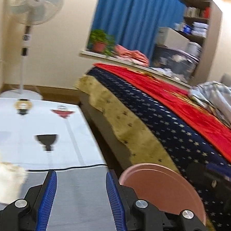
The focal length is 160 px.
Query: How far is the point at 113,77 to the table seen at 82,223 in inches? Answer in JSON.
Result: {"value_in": 30}
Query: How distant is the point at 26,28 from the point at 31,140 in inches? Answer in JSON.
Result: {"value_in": 44}
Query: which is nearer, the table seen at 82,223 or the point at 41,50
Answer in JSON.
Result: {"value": "table seen at 82,223"}
